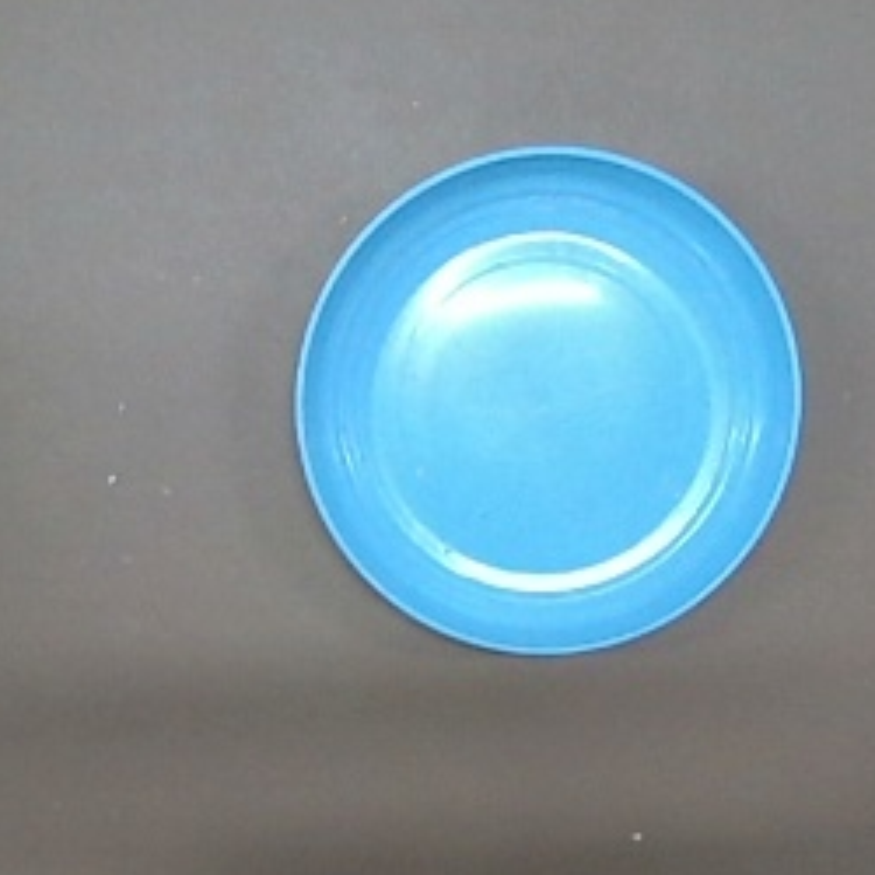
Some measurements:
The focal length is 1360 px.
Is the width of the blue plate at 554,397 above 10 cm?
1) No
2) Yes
2)
